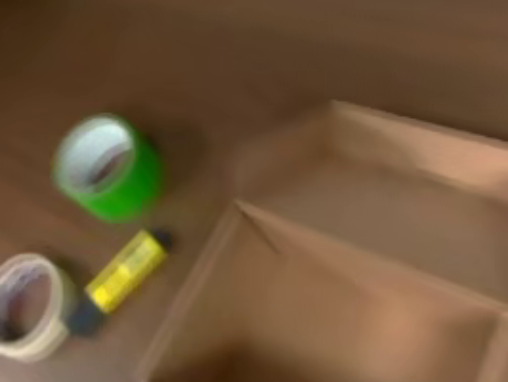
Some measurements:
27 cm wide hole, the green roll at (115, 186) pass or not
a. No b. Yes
b.

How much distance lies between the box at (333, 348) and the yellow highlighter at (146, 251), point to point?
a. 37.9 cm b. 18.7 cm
b.

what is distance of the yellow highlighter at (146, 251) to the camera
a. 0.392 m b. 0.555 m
b.

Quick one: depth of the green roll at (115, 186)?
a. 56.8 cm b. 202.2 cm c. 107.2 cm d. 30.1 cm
a.

